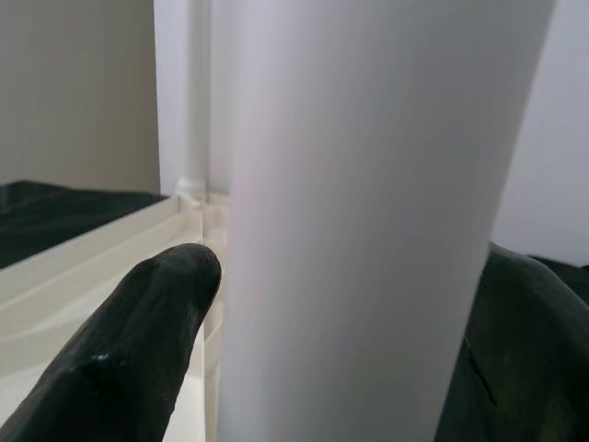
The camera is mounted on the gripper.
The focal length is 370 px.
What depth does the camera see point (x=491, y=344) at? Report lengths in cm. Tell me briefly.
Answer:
From where the picture was taken, point (x=491, y=344) is about 7.2 cm away.
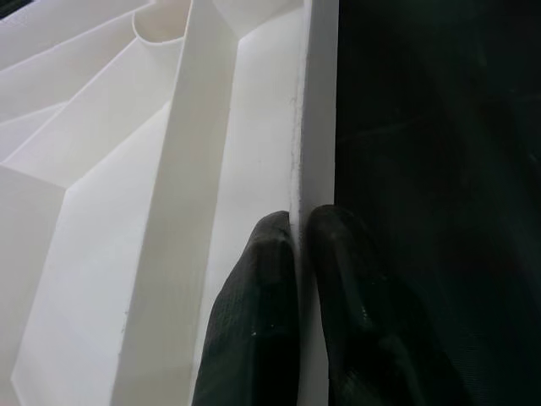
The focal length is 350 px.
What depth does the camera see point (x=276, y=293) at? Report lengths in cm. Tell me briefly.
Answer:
From where the picture was taken, point (x=276, y=293) is about 6.3 cm away.
